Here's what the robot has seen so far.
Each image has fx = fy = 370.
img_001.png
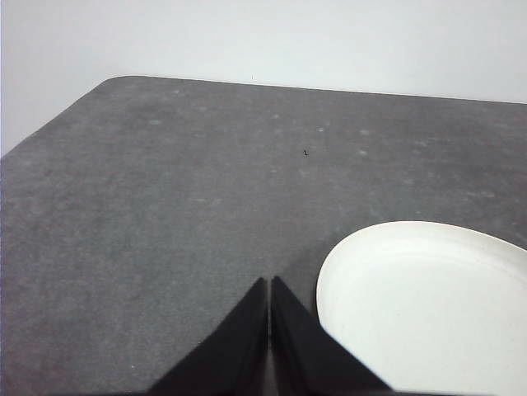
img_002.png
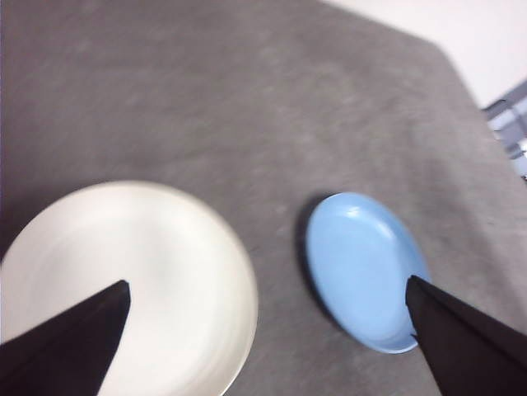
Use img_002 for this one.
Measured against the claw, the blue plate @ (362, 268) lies right.
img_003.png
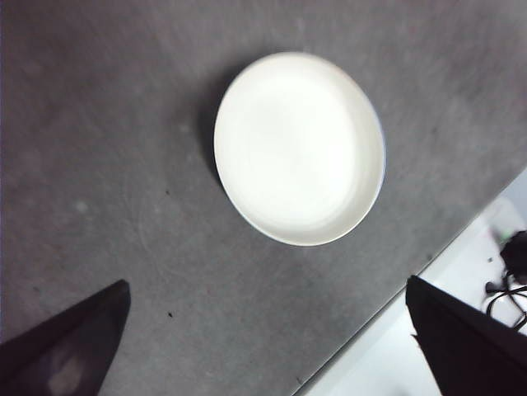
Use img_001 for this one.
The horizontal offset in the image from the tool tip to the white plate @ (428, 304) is 12 cm to the right.
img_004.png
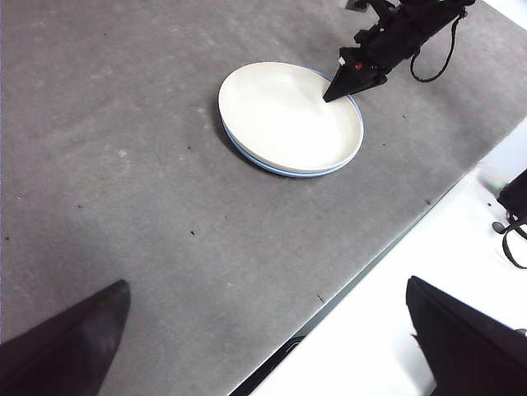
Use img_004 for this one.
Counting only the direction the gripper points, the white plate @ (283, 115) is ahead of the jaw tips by 44 cm.
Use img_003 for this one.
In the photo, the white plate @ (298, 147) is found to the right of the gripper.
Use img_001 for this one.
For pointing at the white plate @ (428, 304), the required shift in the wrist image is down.
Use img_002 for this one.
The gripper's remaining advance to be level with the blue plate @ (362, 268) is 31 cm.
